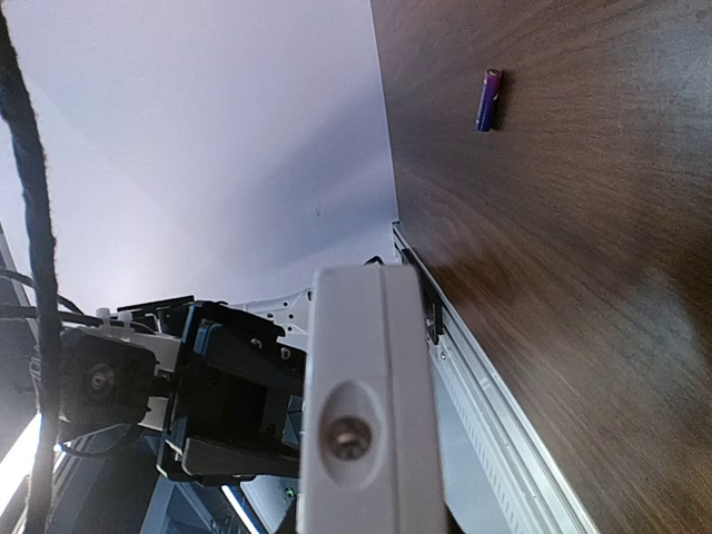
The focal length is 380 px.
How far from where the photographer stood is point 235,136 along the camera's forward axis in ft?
2.069

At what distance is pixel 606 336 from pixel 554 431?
0.291 feet

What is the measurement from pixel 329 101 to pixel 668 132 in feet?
1.968

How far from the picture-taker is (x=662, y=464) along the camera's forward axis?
10.1 centimetres

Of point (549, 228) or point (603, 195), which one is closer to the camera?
point (603, 195)

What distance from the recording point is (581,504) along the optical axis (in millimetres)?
160

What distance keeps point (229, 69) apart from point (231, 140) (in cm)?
13.3

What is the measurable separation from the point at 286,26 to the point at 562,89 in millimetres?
587

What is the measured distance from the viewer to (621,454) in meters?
0.129

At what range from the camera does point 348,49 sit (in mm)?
582

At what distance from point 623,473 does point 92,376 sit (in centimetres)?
22.9

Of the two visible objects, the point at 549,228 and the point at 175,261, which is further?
the point at 175,261

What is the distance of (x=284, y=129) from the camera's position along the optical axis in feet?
2.069

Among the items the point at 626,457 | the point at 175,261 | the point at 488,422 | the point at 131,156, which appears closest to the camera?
the point at 626,457

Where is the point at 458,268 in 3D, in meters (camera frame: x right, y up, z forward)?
(0.095, -0.004, 0.361)

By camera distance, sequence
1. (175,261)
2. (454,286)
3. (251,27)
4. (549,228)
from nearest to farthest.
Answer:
(549,228) < (454,286) < (251,27) < (175,261)

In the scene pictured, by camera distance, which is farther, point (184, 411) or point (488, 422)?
point (488, 422)

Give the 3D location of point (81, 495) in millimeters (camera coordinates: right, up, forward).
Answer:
(-2186, -1804, 1993)

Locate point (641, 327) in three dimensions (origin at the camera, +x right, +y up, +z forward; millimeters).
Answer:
(109, -24, 117)

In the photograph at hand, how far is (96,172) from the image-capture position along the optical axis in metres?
0.632

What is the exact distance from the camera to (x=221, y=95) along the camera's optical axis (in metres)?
0.601

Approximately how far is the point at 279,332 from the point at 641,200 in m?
0.207

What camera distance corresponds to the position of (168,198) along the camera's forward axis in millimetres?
664
